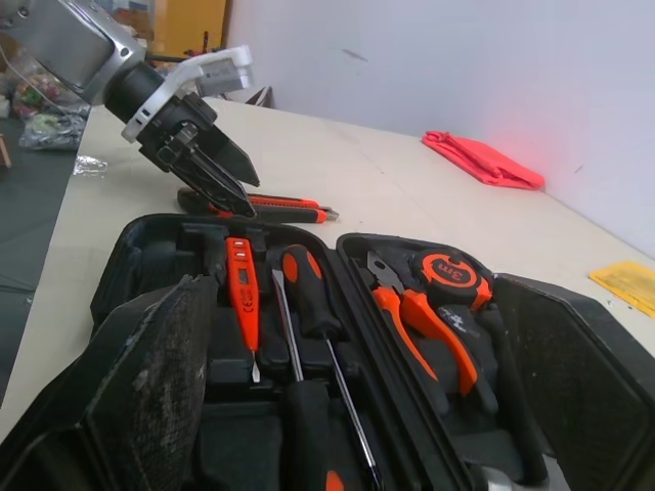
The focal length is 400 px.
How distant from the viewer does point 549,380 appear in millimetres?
75

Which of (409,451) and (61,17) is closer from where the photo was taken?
(409,451)

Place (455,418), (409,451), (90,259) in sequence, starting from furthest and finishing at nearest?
(90,259)
(455,418)
(409,451)

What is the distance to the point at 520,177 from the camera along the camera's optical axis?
28.94 inches

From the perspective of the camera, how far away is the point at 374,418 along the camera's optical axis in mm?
198

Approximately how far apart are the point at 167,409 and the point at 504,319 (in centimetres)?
7.4

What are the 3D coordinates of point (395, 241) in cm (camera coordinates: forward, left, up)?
(35.1, -6.1, 0.3)

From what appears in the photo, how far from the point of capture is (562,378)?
7.1cm

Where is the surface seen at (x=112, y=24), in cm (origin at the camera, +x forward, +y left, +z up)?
(29.2, 15.5, 16.1)

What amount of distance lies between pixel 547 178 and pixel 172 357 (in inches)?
33.50

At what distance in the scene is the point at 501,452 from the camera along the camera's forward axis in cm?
20.0

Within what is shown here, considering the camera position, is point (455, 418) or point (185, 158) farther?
point (185, 158)

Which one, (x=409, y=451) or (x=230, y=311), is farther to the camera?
(x=230, y=311)

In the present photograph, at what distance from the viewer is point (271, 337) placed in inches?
8.79

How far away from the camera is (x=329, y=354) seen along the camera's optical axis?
8.72 inches

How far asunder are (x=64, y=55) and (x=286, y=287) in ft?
0.738

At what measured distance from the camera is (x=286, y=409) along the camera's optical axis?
18.5cm

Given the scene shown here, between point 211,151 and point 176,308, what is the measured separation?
0.952ft

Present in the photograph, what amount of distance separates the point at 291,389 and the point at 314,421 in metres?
0.019

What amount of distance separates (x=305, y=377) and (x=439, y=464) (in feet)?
0.250

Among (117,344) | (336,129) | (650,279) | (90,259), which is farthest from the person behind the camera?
(336,129)

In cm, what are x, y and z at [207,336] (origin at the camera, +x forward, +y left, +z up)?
(9.4, 2.8, -2.1)

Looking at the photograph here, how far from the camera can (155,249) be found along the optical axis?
0.908 ft
